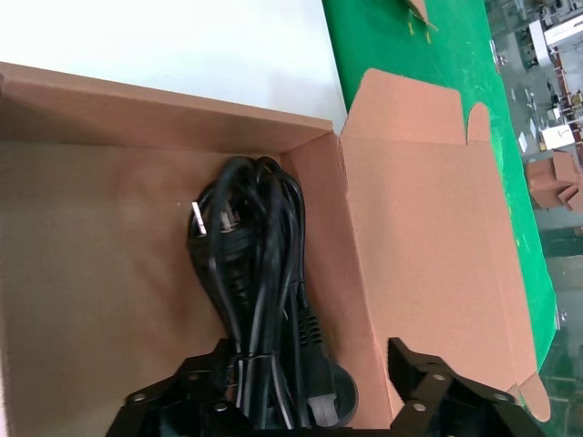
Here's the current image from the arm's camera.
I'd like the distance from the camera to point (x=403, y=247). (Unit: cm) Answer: The depth is 26.4cm.
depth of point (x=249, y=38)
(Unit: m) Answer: Roughly 0.270m from the viewpoint.
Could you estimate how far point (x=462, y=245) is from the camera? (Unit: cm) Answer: Roughly 31.4cm.
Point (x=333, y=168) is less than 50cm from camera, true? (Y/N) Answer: Y
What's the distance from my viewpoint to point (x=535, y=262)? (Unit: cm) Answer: Roughly 65.7cm.
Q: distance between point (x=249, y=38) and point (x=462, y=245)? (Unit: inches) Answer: Around 9.7in, point to point.
